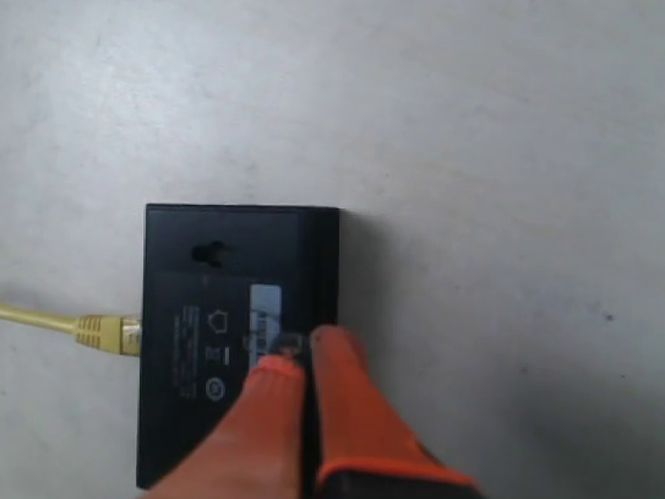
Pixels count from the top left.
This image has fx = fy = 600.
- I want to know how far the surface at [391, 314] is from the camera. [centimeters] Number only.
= 17.2
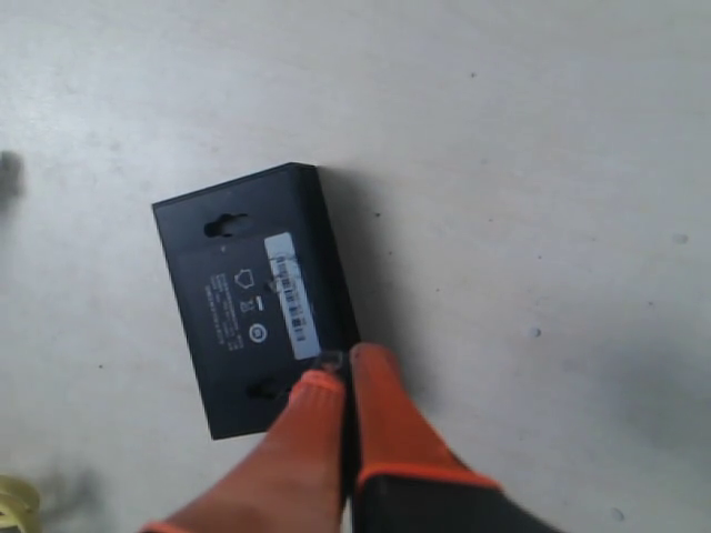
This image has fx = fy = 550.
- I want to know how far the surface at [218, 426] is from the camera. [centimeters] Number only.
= 18.4
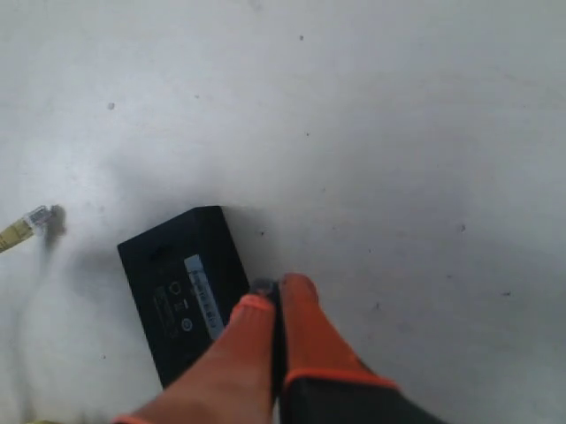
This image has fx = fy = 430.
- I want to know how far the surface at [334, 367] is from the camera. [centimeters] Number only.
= 7.6
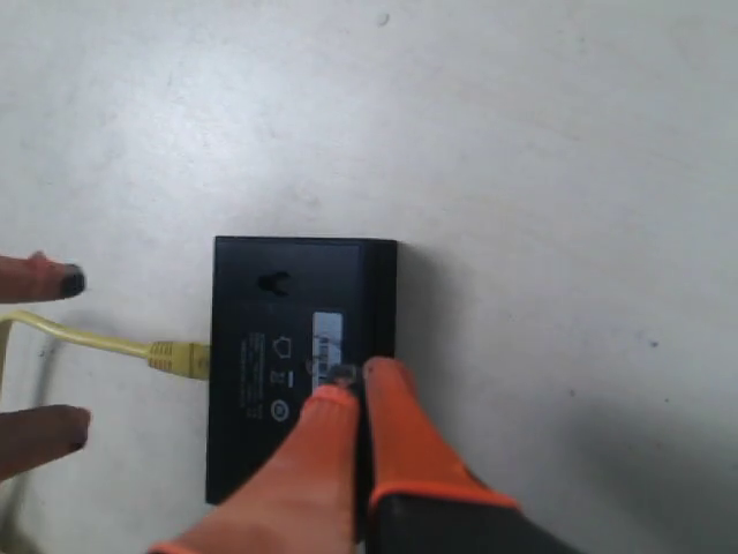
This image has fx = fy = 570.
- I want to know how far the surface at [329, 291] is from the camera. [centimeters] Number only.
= 14.1
